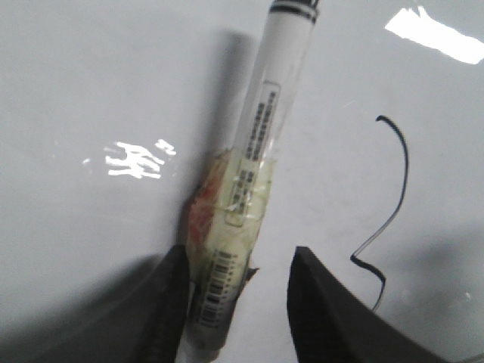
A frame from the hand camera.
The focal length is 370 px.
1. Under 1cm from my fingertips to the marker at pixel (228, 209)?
No.
